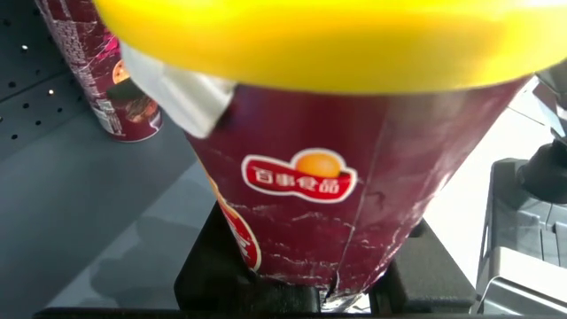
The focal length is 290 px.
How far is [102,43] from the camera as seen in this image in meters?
0.239

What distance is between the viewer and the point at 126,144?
0.306 metres

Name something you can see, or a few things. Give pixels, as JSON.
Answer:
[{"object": "held chip can", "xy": [337, 177]}]

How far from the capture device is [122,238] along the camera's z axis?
245 mm

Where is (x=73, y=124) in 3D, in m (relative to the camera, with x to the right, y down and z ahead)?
(-0.220, -0.039, 0.306)

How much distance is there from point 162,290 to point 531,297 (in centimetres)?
45.5

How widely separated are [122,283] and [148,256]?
0.026 metres

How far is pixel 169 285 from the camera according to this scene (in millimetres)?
230

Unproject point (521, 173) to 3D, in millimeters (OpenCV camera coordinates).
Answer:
(416, 20, 508)

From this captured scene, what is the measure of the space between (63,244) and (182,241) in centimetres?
9.0

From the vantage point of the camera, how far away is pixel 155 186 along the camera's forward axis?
0.284 meters

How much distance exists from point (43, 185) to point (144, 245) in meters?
0.108

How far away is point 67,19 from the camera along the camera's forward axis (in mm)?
218

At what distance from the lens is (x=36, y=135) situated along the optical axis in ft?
0.916

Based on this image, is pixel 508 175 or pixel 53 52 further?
pixel 508 175

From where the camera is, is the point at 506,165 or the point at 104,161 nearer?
the point at 104,161

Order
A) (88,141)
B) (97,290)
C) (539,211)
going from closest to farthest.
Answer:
(97,290) → (88,141) → (539,211)

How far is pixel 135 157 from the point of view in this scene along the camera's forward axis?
299mm
